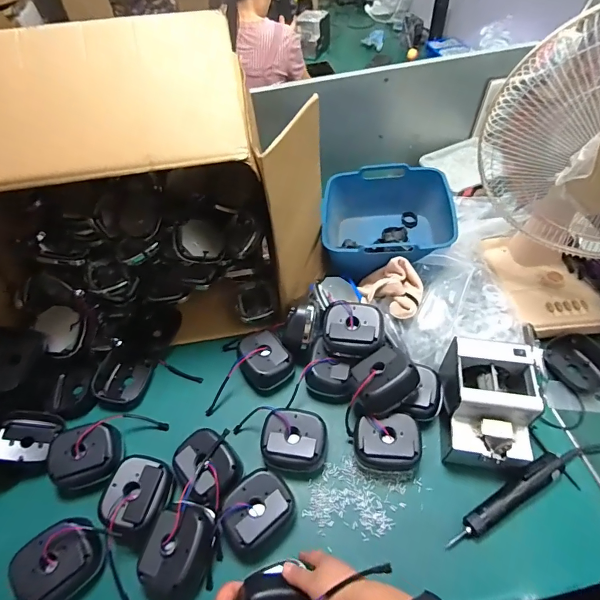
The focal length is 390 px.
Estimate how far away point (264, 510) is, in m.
0.597
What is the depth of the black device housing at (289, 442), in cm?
70.0
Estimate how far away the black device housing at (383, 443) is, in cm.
68.5
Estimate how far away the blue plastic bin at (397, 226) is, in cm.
95.3
